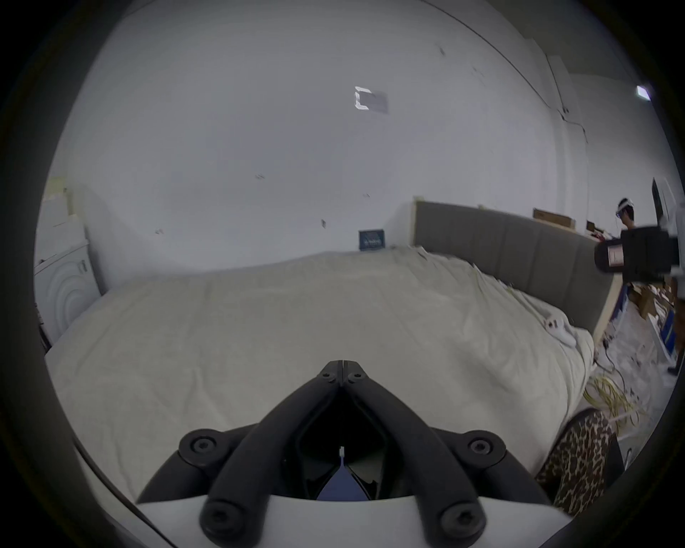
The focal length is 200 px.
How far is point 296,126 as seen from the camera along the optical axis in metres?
0.881

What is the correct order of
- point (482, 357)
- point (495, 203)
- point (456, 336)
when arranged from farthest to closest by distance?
1. point (495, 203)
2. point (456, 336)
3. point (482, 357)

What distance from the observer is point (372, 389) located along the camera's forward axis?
0.079m

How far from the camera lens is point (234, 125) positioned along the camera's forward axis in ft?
2.505

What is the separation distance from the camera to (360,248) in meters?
1.260

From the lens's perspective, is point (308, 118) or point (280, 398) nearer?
point (280, 398)

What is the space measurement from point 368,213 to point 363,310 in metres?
0.789

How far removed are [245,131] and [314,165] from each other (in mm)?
433

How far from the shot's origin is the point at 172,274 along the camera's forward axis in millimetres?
904

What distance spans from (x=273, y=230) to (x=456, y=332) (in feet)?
3.201

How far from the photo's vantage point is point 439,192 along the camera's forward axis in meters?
1.315

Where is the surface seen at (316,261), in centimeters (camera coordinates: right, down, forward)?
(-13.5, -6.7, 102.1)

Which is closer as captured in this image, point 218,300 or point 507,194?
point 218,300

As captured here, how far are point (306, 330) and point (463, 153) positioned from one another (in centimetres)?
173.3

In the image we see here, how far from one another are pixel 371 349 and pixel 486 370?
0.906ft

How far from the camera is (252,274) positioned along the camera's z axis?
2.824 ft

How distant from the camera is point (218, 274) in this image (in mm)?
869

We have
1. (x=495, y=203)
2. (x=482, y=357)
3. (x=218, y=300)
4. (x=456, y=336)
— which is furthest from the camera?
(x=495, y=203)

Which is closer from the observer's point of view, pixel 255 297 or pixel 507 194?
pixel 255 297

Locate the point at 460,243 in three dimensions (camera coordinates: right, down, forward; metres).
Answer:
(0.572, -0.153, 0.873)

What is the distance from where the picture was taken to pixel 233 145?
2.643 ft

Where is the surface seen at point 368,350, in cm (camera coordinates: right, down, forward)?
(5.8, 17.3, 43.8)

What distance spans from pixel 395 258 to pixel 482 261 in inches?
16.95
